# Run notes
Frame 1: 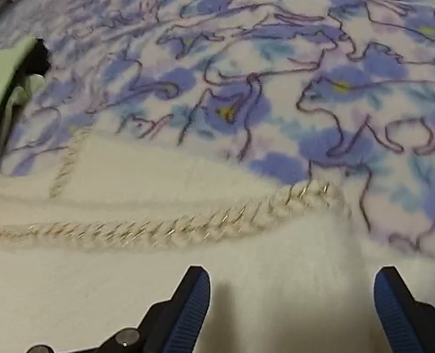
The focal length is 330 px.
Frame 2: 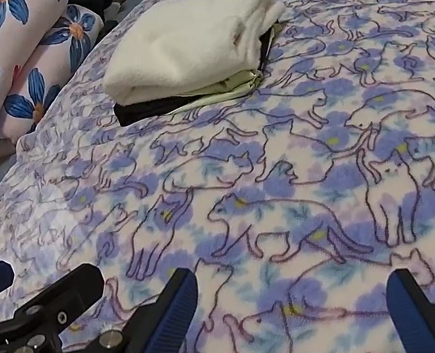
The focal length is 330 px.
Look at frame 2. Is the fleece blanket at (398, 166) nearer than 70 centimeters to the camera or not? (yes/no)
yes

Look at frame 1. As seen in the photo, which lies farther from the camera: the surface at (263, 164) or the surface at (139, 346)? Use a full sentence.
When the surface at (263, 164) and the surface at (139, 346) are compared by camera distance, the farther is the surface at (263, 164).

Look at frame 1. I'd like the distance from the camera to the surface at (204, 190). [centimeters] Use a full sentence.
The surface at (204, 190) appears at a camera distance of 18.0 centimeters.

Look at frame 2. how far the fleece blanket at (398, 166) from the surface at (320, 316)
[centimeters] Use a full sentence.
Measured in 3D, the distance from the fleece blanket at (398, 166) to the surface at (320, 316) is 16.9 centimeters.

